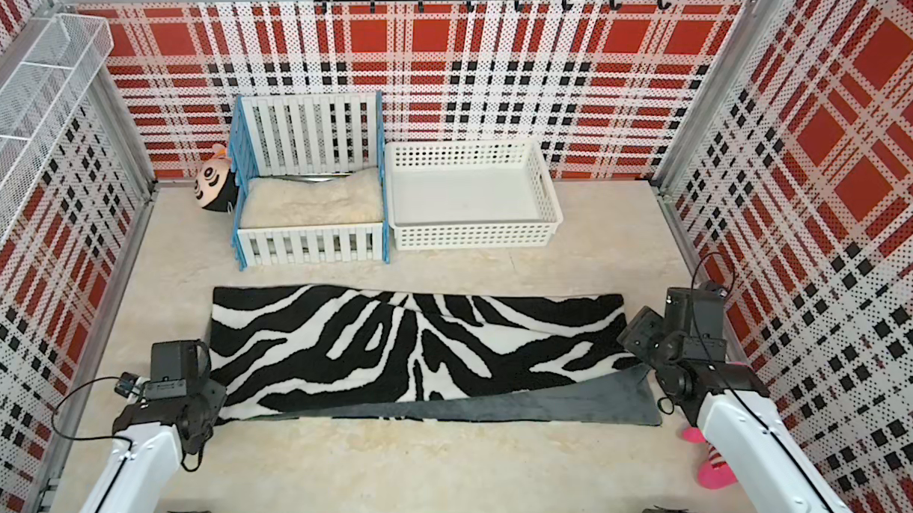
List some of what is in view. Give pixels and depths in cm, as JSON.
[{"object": "panda plush toy", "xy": [215, 186], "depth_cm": 111.5}]
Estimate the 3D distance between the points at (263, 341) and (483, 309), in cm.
39.9
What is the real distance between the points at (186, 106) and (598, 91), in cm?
85.1
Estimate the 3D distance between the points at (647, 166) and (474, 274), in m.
0.509
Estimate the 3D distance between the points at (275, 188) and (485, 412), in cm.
60.5
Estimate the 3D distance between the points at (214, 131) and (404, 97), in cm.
42.7
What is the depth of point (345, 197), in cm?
112.2
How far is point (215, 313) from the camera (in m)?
0.993
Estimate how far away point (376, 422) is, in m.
0.888
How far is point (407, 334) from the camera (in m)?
0.975
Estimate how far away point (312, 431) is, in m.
0.887
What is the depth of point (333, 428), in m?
0.885
